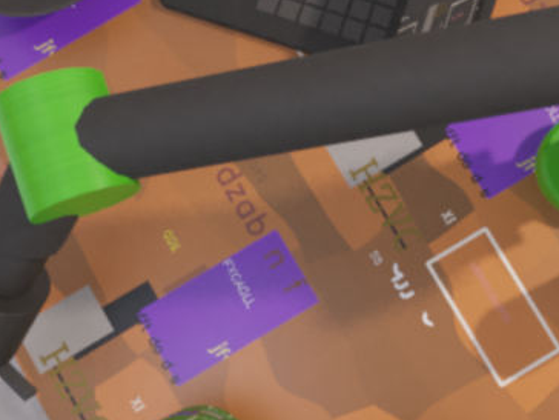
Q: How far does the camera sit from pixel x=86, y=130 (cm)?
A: 54.1cm
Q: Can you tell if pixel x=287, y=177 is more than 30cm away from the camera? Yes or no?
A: yes
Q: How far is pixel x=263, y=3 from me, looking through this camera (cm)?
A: 81.4cm
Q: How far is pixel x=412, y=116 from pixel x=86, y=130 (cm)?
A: 18.1cm
